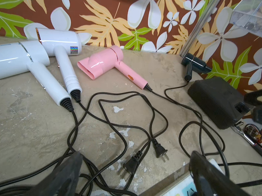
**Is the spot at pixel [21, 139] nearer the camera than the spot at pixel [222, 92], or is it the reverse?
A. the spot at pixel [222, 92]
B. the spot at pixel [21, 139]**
B

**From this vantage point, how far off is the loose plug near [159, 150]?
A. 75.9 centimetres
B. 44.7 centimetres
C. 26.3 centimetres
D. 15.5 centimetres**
C

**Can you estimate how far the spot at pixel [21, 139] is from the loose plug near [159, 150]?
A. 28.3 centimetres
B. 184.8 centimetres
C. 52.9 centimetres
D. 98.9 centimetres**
A

